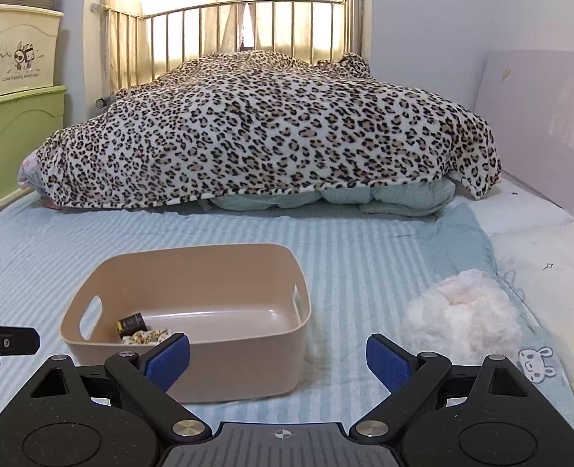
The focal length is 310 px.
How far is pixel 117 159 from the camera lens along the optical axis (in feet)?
2.607

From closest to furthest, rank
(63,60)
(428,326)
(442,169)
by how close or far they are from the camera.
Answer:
(428,326)
(442,169)
(63,60)

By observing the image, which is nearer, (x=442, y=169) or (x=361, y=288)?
(x=361, y=288)

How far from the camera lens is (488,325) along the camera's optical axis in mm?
272

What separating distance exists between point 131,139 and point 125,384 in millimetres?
892

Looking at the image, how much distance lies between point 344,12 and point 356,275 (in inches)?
68.45

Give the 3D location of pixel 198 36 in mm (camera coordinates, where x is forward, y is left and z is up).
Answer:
(1718, 578, 1332)

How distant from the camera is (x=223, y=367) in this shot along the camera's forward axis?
291 millimetres

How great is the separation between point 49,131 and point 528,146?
2.073 metres

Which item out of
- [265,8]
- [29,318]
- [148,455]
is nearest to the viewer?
[148,455]

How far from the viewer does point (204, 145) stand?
746 mm

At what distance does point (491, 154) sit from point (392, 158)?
305 millimetres

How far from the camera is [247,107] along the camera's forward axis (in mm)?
741

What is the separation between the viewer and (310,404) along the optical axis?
32.8 centimetres

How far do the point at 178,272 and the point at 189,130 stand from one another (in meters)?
0.446

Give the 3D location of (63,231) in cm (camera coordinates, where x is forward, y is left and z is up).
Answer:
(73.1, 64.2, 2.5)

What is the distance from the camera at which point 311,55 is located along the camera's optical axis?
177.1 cm

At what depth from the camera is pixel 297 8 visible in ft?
5.334

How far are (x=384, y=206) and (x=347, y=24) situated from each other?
128.7 centimetres

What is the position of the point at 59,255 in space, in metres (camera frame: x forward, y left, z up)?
(0.610, 0.553, -0.038)

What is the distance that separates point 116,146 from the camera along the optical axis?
0.800 metres

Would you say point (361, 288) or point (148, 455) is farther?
point (361, 288)

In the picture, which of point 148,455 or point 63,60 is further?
point 63,60
